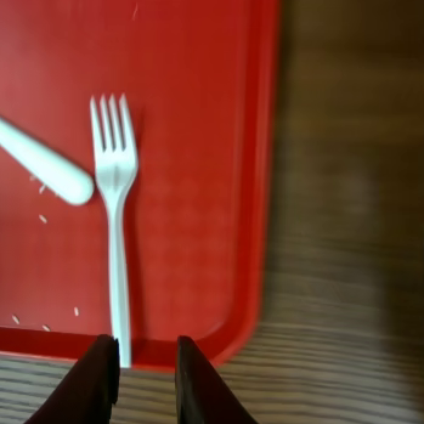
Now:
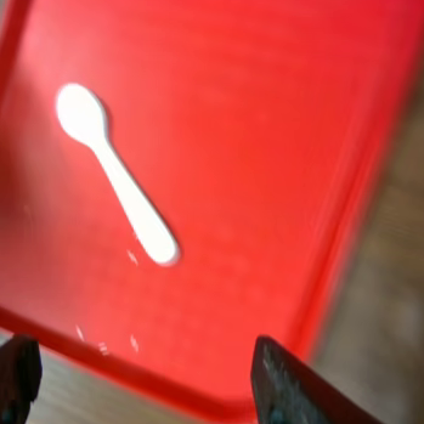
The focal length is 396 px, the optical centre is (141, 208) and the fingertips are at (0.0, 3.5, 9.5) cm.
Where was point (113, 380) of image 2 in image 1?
[68, 359]
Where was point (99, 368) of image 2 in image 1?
[46, 352]
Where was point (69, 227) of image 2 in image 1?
out of view
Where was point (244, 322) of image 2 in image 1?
[185, 249]
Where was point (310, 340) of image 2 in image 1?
[258, 247]
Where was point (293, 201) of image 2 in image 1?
[197, 98]
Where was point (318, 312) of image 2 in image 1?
[257, 213]
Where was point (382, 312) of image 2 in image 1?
[324, 193]
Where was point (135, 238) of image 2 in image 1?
[42, 190]
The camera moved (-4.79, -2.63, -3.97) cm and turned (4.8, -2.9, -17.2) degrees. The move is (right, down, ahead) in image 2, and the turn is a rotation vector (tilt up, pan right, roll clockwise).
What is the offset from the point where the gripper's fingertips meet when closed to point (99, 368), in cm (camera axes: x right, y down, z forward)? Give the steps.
Match in image 1: (46, 352)
Lens distortion: small
With the camera's turn undone = (46, 352) rotated by (-4.8, 2.9, 17.2) degrees = (20, 355)
Parallax in x = 20 - 99 = -79 px
Pixels from centre = 20 - 141 = -121 px
Depth = (focal length · move right - pixels from centre · move ahead) / parallax = (396 · (-4.79) - (-121) · (-3.97)) / (-79) = (-1896.84 - 480.37) / (-79) = -2377.21 / (-79) = 30.1 cm
Right of the camera = (x - centre x) · depth / focal length = (99 - 141) · 30.1 / 396 = -3.2 cm
Down from the camera = (y - centre y) · depth / focal length = (368 - 208) · 30.1 / 396 = 12.2 cm
Offset = (right, down, depth) - fingertips = (-3.2, 12.2, 30.1) - (0.0, 3.5, 9.5) = (-3.2, 8.7, 20.6) cm
Between the fingers? no
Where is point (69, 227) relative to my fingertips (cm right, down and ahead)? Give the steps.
Match in image 1: out of view, so can't triangulate
Depth by eye ≈ 31.8 cm
Right of the camera = (x - centre x) · depth / focal length = (69 - 141) · 31.8 / 396 = -5.8 cm
Down from the camera = (y - centre y) · depth / focal length = (227 - 208) · 31.8 / 396 = 1.5 cm
Offset = (right, down, depth) - fingertips = (-5.8, 1.5, 31.8) - (0.0, 3.5, 9.5) = (-5.8, -2.0, 22.3) cm
Between the fingers? no
